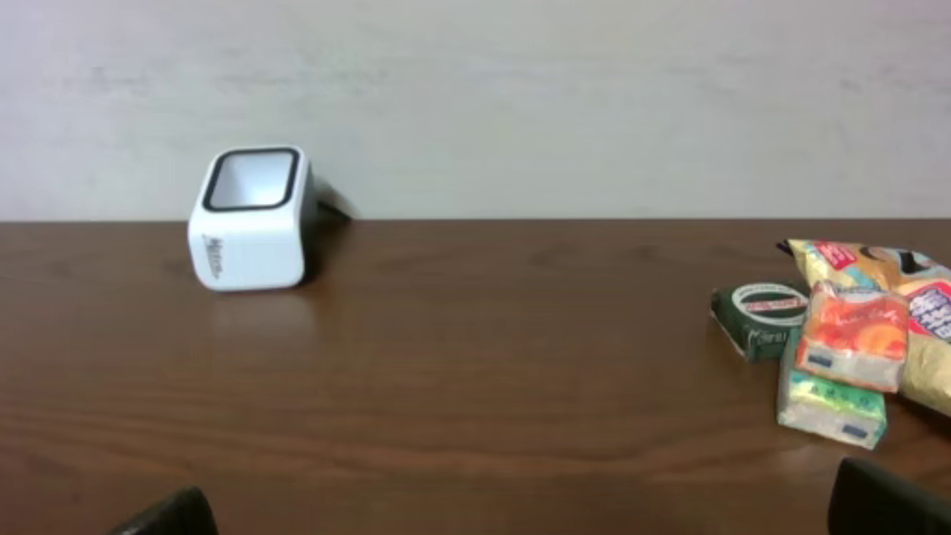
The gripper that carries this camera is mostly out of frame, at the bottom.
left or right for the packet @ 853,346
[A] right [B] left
[A]
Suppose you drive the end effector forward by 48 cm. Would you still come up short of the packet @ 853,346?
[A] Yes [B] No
[B]
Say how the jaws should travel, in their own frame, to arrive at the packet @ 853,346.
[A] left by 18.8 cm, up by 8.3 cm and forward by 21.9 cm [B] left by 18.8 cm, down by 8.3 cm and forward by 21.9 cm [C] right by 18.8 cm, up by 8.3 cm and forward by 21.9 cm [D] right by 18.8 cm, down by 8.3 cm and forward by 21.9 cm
[D]
